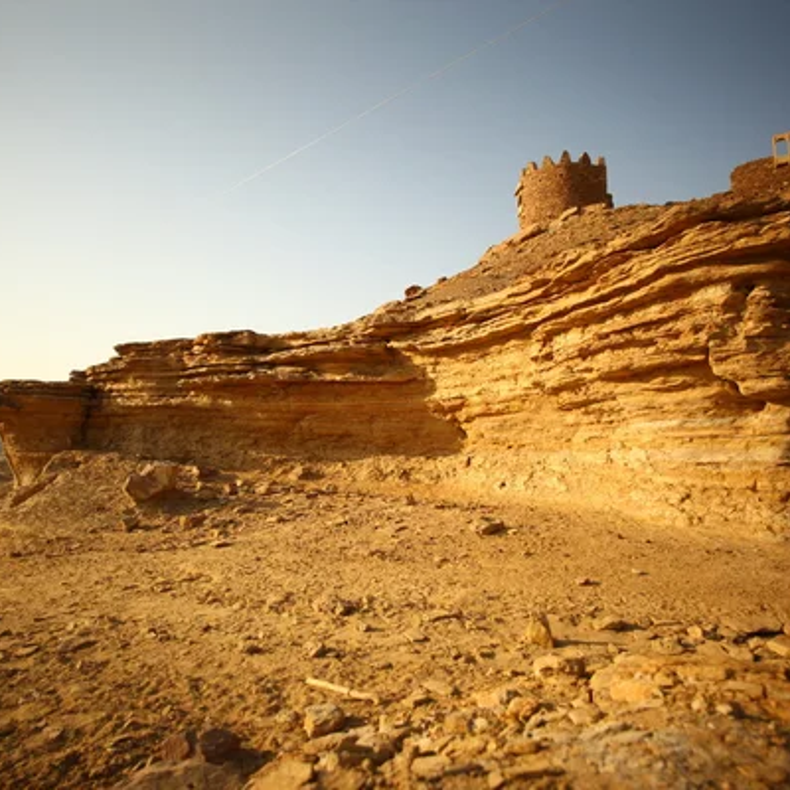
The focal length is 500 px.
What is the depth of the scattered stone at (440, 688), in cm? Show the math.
Edges: (419, 686), (456, 692)
Physical size ≈ 29.4 cm
Size in pixels = sqrt((456 - 419)^2 + (692 - 686)^2) = 37 px
Distance = focal length * physical size / size in pixels = 500 * 29.4 / 37 = 397.3 cm
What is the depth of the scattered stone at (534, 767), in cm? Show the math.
Edges: (503, 773), (563, 765)
Physical size ≈ 31.6 cm
Size in pixels = sqrt((563 - 503)^2 + (773 - 765)^2) = 61 px
Distance = focal length * physical size / size in pixels = 500 * 31.6 / 61 = 259.0 cm
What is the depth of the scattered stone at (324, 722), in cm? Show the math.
Edges: (302, 720), (346, 720)
Physical size ≈ 30.3 cm
Size in pixels = 346 - 302 = 44 px
Distance = focal length * physical size / size in pixels = 500 * 30.3 / 44 = 344.3 cm
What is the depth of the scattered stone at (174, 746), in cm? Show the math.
Edges: (158, 748), (194, 747)
Physical size ≈ 23.8 cm
Size in pixels = sqrt((194 - 158)^2 + (748 - 747)^2) = 36 px
Distance = focal length * physical size / size in pixels = 500 * 23.8 / 36 = 330.6 cm
